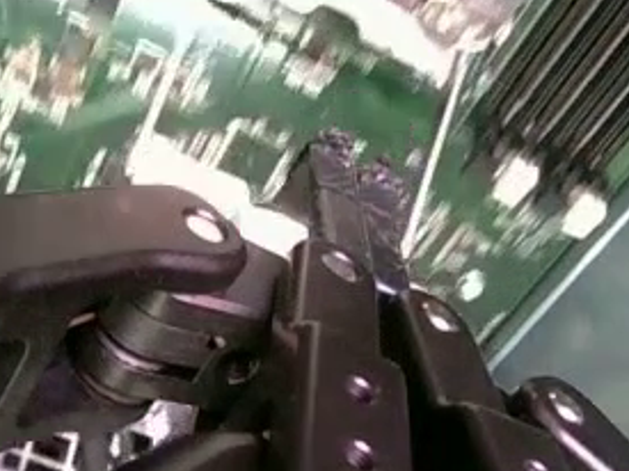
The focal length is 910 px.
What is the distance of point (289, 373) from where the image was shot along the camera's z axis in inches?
3.63

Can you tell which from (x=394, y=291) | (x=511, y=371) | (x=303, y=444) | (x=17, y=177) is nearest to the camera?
(x=303, y=444)

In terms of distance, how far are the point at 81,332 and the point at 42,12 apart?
5.04 inches

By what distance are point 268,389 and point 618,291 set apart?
155mm

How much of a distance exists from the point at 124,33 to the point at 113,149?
3.2cm

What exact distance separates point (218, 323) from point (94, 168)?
134mm

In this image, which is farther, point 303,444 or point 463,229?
point 463,229

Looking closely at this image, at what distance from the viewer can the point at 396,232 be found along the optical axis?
148 mm

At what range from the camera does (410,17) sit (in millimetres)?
209

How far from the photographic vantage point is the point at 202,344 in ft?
0.366

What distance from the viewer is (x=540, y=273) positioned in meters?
0.257

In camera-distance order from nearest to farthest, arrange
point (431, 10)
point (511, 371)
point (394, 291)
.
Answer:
point (394, 291) < point (431, 10) < point (511, 371)

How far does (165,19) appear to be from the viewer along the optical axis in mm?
213

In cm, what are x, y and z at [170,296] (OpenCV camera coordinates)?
(-1.7, 0.7, 10.8)

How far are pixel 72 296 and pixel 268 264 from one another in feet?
0.115

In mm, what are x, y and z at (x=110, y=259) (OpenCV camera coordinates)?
(-22, 3, 98)

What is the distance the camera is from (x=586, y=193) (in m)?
0.226

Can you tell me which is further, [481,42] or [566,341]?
[566,341]

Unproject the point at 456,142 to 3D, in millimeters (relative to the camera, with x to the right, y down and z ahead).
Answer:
(35, -23, 233)

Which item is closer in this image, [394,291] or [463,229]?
[394,291]

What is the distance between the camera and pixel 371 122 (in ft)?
0.753

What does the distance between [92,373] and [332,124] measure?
0.439ft

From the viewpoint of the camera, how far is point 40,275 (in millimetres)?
90
